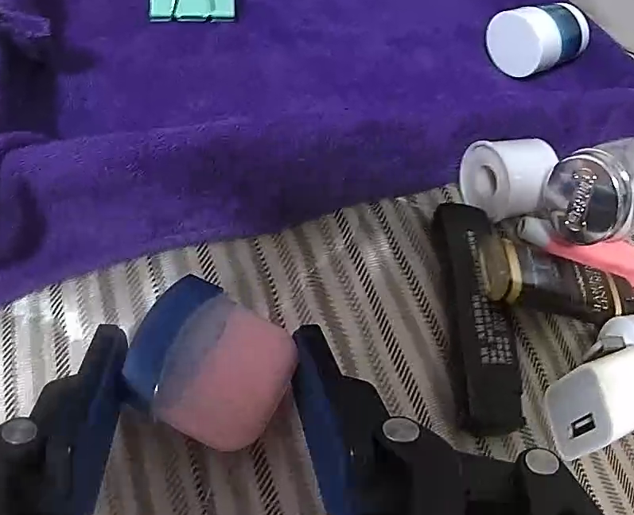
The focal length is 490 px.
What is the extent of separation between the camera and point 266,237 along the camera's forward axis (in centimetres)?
15.8

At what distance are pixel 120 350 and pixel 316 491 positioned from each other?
0.062m

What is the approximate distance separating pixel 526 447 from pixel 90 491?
12.3 cm

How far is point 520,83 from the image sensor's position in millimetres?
238

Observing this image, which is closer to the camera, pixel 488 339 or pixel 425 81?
pixel 488 339

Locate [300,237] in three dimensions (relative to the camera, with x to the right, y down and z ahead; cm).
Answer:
(-0.5, -0.7, 16.1)

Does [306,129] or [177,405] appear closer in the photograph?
[177,405]

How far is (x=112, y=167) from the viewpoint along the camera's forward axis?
0.392ft

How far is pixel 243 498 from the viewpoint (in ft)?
0.371

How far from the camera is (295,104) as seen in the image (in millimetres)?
190

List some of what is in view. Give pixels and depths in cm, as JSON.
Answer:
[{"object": "blue-and-white bottle", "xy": [538, 40], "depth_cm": 21.6}, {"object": "blue lid", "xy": [163, 334], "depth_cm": 10.4}, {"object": "purple towel", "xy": [256, 91], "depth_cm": 19.0}]

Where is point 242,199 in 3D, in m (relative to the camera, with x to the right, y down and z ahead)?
(-0.022, -0.017, 0.144)

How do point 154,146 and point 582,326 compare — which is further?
point 582,326

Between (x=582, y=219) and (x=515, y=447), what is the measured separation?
0.077 meters

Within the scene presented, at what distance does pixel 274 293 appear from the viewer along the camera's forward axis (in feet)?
0.484

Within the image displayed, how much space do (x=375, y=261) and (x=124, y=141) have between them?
3.44 inches

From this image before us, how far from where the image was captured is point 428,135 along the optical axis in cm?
15.6

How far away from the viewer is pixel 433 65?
22.8 cm
